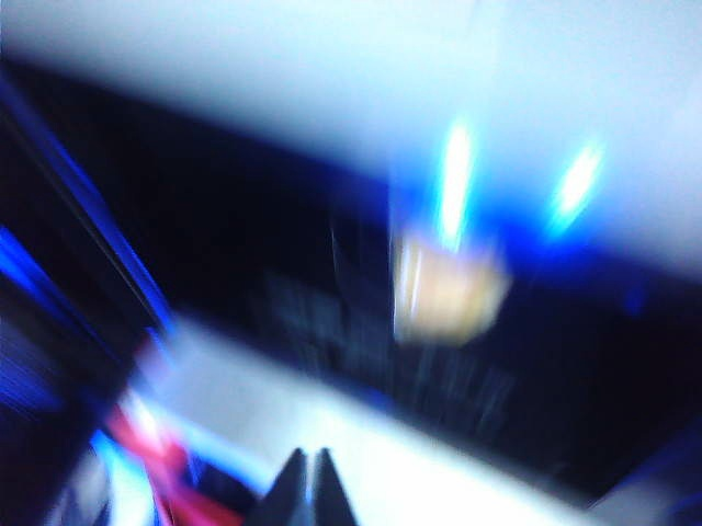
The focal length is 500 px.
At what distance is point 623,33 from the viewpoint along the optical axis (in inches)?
5.59
